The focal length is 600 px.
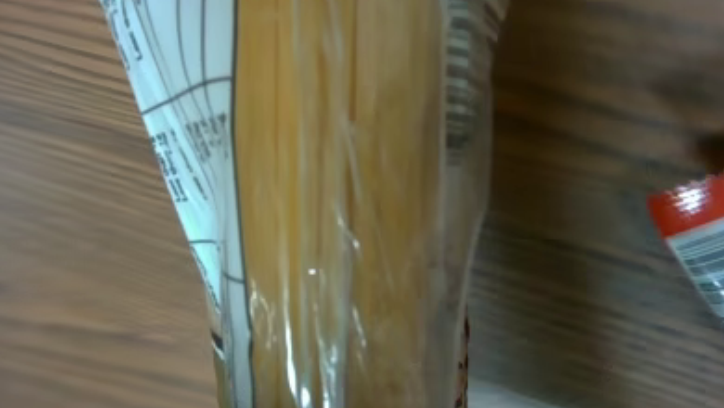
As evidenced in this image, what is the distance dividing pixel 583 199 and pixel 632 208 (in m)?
0.012

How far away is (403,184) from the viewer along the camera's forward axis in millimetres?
58

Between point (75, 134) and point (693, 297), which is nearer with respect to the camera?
point (693, 297)

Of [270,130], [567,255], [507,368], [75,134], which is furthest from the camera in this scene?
[75,134]

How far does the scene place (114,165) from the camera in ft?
0.675

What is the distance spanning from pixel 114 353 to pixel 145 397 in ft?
0.081

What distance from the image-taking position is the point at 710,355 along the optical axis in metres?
0.161

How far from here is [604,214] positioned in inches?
6.09

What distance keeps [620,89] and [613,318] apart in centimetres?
6.3

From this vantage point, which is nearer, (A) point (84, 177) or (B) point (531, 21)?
(B) point (531, 21)

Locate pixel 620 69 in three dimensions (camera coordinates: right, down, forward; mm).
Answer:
(59, -31, 140)

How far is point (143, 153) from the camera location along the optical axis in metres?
0.198

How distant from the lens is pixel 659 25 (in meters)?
0.133

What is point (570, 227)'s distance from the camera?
0.159m

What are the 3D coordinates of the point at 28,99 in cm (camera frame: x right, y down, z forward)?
(-11.6, -3.7, 20.6)

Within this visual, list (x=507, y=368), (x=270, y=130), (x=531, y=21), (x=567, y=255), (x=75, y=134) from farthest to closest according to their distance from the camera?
(x=75, y=134)
(x=507, y=368)
(x=567, y=255)
(x=531, y=21)
(x=270, y=130)

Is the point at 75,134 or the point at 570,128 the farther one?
the point at 75,134

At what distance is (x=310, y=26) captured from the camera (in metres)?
0.057

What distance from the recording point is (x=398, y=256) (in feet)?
0.189

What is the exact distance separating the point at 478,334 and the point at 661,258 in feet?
0.185

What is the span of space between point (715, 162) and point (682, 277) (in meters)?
0.031

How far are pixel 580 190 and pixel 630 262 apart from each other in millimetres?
24

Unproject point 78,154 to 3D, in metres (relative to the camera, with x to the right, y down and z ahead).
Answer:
(-0.100, -0.017, 0.209)
